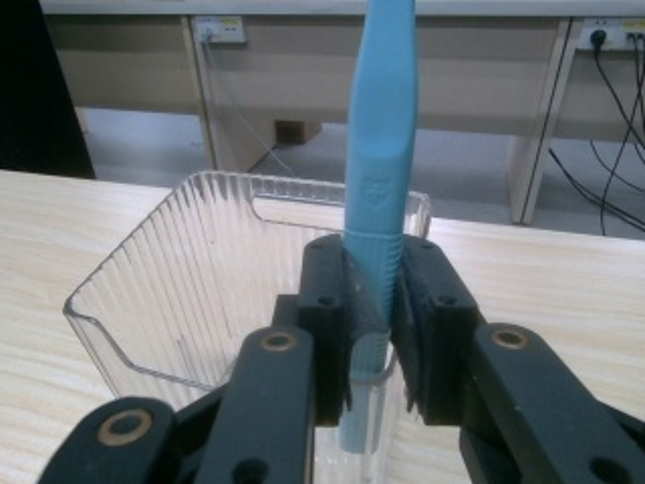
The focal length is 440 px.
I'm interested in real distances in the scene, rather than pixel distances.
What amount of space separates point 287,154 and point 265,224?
1.83 meters

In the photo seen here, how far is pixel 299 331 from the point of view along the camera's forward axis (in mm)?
73

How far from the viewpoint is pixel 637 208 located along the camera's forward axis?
5.277 ft

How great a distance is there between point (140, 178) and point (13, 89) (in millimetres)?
743

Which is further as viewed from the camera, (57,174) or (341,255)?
(57,174)

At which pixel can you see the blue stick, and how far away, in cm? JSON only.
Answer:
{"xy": [381, 152], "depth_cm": 8.4}

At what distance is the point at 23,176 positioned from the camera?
0.49m

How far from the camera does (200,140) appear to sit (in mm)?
2272

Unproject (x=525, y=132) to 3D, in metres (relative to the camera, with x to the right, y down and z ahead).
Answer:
(0.644, -0.349, 1.378)

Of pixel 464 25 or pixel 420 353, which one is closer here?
pixel 420 353

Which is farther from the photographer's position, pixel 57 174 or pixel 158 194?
pixel 57 174

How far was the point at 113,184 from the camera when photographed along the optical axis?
468mm

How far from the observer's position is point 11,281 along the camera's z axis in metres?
0.33

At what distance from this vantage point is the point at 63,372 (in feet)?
0.84

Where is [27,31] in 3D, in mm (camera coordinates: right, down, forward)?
(-759, -542, 1127)

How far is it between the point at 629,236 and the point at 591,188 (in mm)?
297

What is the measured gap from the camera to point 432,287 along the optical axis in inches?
3.21

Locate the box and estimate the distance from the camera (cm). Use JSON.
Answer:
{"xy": [162, 293], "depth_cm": 18.9}

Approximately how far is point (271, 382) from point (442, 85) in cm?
143.7
